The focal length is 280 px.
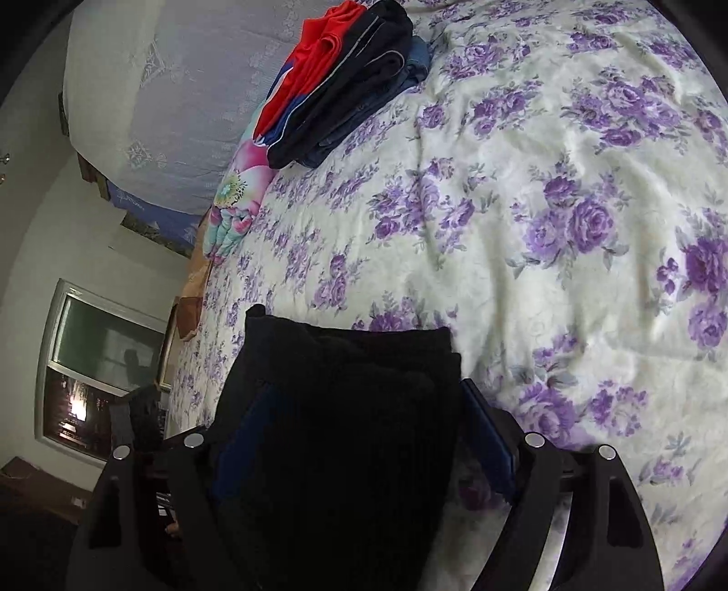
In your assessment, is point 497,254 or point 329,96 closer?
point 497,254

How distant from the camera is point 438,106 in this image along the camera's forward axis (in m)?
0.181

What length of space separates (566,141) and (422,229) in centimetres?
9.8

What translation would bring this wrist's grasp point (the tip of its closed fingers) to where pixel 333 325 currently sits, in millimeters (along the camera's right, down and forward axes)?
(-23, -26, 57)

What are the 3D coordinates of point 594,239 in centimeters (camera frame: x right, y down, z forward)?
(8.6, -2.6, 7.6)

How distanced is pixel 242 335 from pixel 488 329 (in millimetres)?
373

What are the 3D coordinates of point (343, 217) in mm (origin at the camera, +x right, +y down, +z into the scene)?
(-18, -78, 228)

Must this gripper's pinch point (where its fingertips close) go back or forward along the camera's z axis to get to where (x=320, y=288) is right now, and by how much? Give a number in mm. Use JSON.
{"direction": "forward", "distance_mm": 89}

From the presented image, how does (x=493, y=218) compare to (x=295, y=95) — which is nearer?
(x=493, y=218)

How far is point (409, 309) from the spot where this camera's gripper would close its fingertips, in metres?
0.045

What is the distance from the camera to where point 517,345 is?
0.303ft

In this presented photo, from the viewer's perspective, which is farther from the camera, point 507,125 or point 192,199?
point 192,199

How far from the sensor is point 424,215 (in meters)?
0.159

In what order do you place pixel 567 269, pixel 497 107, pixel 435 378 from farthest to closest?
pixel 497 107, pixel 435 378, pixel 567 269

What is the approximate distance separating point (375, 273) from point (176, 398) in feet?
3.331

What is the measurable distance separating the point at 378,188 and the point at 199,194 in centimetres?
120.5

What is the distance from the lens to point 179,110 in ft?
1.962

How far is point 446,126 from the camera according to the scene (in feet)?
0.542

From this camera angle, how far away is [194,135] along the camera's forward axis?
2.354 ft

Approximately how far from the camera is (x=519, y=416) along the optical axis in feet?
0.269

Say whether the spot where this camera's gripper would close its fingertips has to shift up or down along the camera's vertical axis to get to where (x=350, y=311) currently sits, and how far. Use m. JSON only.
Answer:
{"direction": "up", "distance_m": 0.035}

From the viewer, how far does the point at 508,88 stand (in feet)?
0.407

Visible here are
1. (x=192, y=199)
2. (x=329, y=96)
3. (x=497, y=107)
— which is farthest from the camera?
(x=192, y=199)

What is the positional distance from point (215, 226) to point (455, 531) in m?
0.740

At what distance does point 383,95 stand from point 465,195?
229 mm

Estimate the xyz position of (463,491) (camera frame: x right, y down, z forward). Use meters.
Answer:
(0.038, 0.070, 0.087)

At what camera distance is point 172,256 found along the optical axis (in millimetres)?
1625
